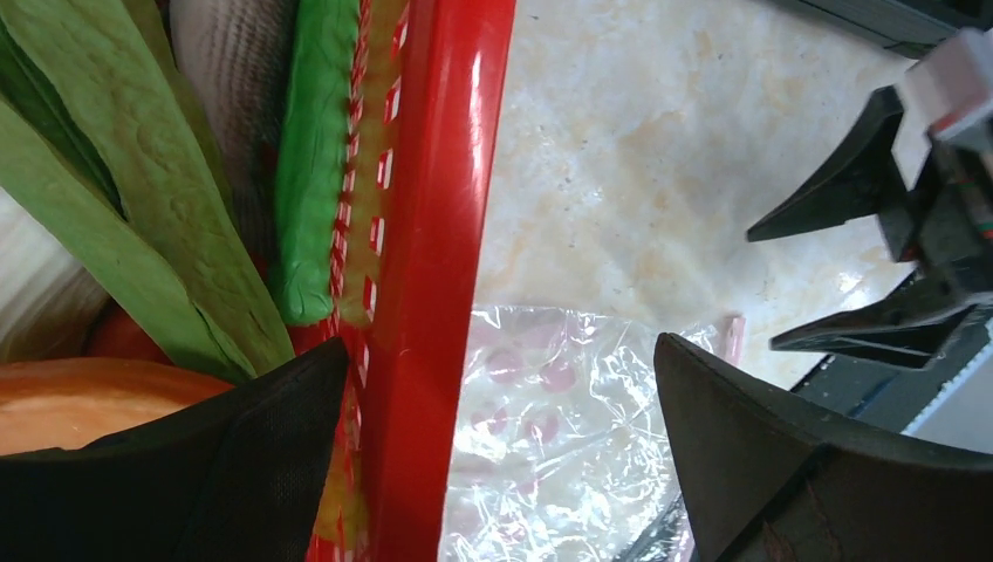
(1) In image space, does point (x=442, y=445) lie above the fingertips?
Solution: No.
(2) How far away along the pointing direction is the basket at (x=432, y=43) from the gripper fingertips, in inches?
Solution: About 0.4 inches.
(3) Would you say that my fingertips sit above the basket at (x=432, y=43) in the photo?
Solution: No.
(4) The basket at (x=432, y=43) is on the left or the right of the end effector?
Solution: Left.
